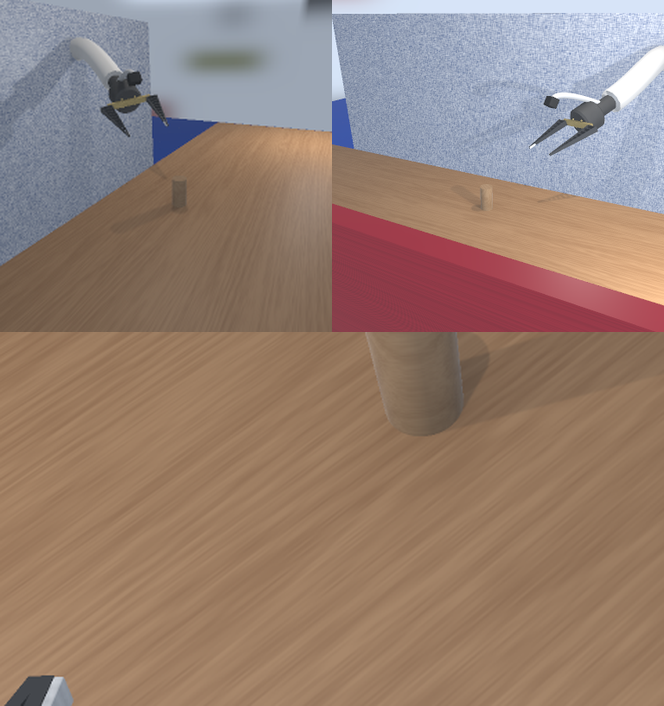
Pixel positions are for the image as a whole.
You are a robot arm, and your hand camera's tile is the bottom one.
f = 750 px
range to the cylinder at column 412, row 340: 22.7 centimeters.
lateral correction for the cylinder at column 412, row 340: 0.7 centimeters right.
